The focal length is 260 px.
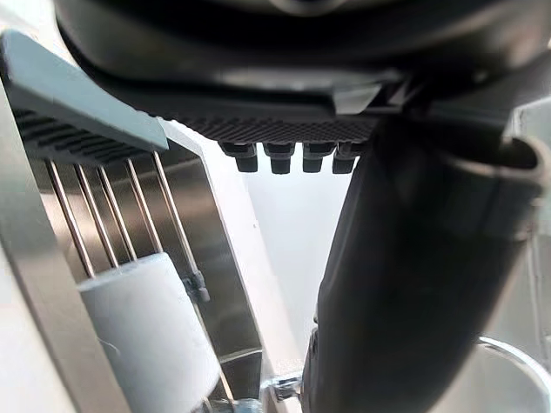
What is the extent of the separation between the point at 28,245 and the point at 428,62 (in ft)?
0.514

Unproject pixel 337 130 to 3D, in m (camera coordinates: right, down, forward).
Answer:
(0.015, -0.019, 0.064)

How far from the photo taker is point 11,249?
11.0 cm

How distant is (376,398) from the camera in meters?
0.062

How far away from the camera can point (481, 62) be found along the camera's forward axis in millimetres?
39

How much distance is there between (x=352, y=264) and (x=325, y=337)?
0.025 meters

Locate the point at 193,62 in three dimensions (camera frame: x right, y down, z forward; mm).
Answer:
(-14, -24, 46)

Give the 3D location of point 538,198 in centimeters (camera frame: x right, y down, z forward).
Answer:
(4.5, -0.1, 4.2)

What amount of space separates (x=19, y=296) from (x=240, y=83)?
0.129 m

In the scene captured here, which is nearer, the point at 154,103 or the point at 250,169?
the point at 154,103

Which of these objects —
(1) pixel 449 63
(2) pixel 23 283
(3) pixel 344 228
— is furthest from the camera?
(2) pixel 23 283

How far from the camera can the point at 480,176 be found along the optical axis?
0.042 meters

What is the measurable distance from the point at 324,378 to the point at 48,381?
4.72 inches

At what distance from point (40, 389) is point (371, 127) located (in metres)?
0.159

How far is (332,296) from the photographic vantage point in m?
0.065

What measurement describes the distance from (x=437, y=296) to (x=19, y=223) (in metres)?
0.157

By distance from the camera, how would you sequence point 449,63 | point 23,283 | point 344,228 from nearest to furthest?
1. point 449,63
2. point 344,228
3. point 23,283

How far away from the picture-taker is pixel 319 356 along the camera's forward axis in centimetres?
7.4

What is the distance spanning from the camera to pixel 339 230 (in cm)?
6.8

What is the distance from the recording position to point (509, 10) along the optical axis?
3.7 cm

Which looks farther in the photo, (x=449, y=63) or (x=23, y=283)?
(x=23, y=283)

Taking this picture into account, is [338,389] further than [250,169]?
No

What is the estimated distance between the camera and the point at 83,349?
0.416ft
